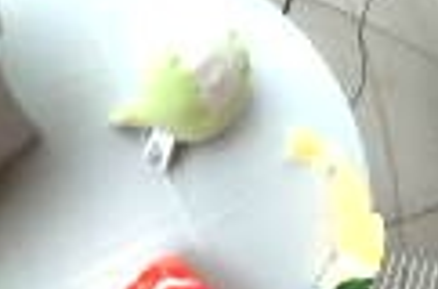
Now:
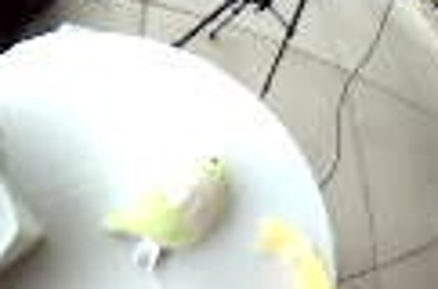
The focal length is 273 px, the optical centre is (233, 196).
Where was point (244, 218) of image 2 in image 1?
[269, 120]
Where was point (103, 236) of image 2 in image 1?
[107, 133]
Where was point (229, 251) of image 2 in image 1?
[254, 157]
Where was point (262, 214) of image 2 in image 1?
[288, 121]
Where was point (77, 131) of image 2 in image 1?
[79, 28]
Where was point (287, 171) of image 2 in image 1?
[312, 79]
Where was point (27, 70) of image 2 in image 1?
out of view
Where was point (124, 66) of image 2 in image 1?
out of view
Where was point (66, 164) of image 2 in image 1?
[67, 60]
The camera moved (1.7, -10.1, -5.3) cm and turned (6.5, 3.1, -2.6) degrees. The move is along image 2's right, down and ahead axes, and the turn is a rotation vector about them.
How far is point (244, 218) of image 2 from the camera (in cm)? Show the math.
Match in image 1: (269, 120)
Lens distortion: small
Without the rotation = (269, 120) rotated by (-6.5, -3.1, 2.6) degrees = (256, 154)
Disparity in y = 154 - 218 = -64 px
Pixels from centre = 154 - 196 = -42 px
Depth = (focal length * move down - pixels from centre * move ahead) / disparity = (273 * (-10.1) - (-42) * (-5.3)) / (-64) = (-2757.3 - 222.6) / (-64) = -2979.9 / (-64) = 46.6 cm
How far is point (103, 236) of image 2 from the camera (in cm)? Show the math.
Match in image 1: (107, 133)
Lens distortion: too large to triangulate
Estimated depth: about 35.2 cm
